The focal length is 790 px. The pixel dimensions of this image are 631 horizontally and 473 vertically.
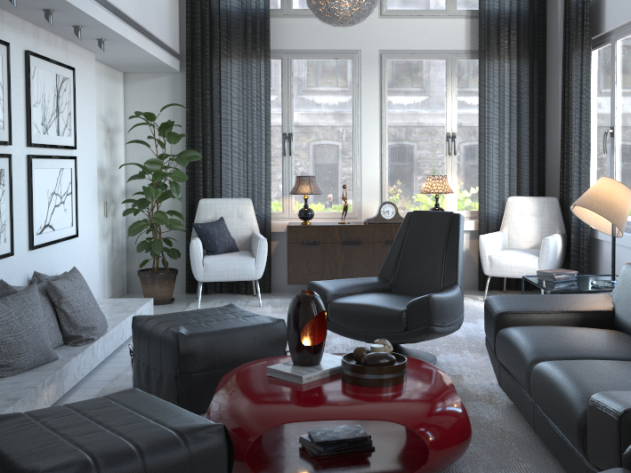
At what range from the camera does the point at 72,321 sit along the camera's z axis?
426 cm

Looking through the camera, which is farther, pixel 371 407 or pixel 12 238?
pixel 12 238

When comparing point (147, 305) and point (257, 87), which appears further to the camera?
point (257, 87)

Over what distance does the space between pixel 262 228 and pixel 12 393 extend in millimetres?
3530

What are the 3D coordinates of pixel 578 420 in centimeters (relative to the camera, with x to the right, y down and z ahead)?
(82, 58, 245)

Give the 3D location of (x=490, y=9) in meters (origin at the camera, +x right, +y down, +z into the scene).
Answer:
(1.48, -1.93, 6.52)

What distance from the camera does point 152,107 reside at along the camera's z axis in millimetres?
6787

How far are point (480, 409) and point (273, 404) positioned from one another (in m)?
1.20

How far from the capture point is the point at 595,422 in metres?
2.30

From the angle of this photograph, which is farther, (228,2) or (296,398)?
(228,2)

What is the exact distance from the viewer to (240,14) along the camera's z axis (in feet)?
21.5

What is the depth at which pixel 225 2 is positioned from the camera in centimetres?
658

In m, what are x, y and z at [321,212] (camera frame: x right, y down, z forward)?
(0.06, -0.21, 6.84)

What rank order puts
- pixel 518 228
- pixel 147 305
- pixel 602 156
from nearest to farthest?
pixel 147 305, pixel 602 156, pixel 518 228

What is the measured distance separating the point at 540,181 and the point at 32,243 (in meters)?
4.19

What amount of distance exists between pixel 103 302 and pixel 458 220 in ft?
8.42

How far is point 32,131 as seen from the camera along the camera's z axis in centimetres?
440

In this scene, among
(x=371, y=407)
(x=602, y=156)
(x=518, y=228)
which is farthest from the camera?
(x=518, y=228)

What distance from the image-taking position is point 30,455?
6.78 feet

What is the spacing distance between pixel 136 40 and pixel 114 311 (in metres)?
1.77

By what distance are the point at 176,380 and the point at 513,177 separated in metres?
4.07

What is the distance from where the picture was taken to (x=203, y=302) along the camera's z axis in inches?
251

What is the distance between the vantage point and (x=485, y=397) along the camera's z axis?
3.68m
